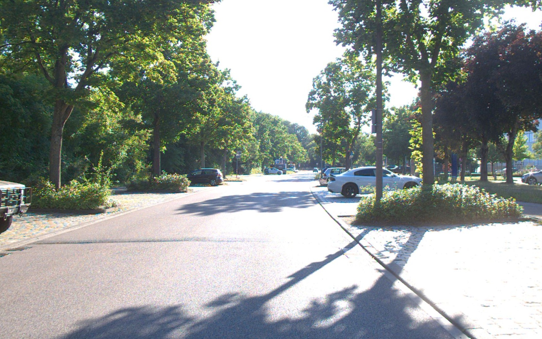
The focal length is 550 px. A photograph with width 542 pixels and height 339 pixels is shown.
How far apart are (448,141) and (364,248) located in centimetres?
4482

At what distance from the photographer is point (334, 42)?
16.0 metres

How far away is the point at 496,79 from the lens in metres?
33.2

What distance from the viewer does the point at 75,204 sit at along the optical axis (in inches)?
766

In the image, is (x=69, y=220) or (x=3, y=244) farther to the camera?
(x=69, y=220)

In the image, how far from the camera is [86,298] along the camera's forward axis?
6.59 meters

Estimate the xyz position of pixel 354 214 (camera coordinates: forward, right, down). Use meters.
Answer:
(18.18, 2.79, 1.42)

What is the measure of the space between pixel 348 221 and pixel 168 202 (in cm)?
1258

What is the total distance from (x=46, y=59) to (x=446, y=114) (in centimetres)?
3495

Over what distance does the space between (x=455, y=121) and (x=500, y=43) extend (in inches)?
324

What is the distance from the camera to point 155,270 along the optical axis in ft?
27.5

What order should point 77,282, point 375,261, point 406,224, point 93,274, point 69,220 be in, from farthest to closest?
point 69,220
point 406,224
point 375,261
point 93,274
point 77,282

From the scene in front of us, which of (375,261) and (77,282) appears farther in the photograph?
(375,261)

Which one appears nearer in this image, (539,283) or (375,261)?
(539,283)

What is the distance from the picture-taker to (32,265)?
9.24m

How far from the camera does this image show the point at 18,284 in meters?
7.66

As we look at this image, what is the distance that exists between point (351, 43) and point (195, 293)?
11.7m

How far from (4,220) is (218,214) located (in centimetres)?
705

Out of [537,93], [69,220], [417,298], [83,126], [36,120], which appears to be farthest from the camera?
[83,126]

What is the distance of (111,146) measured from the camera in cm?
4418

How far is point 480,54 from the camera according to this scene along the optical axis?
3918 centimetres

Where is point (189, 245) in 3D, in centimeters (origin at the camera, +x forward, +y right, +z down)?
(1148, -171, 151)

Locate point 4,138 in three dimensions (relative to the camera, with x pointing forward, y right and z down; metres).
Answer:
(25.74, -12.61, -1.38)
